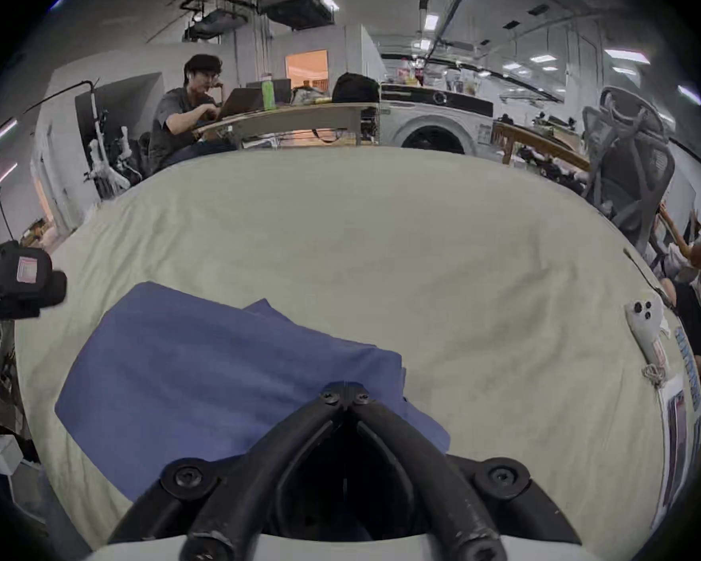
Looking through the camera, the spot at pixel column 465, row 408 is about 11.3 centimeters away.
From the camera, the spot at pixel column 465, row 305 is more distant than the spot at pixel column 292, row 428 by 10.6 centimeters.
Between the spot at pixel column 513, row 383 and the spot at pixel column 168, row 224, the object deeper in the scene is the spot at pixel column 168, row 224.
